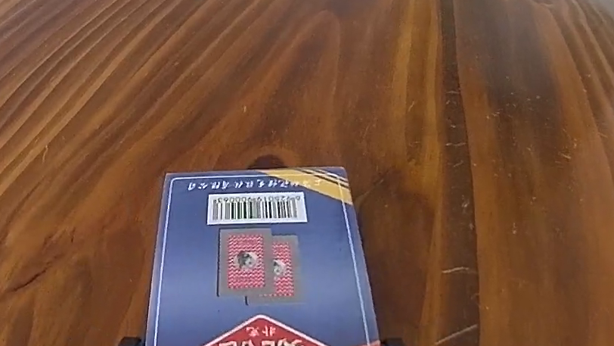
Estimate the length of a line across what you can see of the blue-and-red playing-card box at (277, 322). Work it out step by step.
True size ≈ 5.5 cm
Opposite edges: (146, 328), (375, 319)
Size in pixels = √((375 - 146)² + (328 - 319)²) = 229 px
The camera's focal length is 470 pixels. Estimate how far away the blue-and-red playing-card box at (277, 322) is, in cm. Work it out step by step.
Depth = focal length · true size / size in pixels = 470 · 5.5 / 229 = 11.3 cm
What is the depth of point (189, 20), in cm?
23.4
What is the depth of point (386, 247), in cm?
14.2
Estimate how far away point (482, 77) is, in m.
0.207
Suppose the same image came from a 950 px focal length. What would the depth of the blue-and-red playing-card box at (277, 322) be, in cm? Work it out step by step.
Depth = focal length · true size / size in pixels = 950 · 5.5 / 229 = 22.8 cm
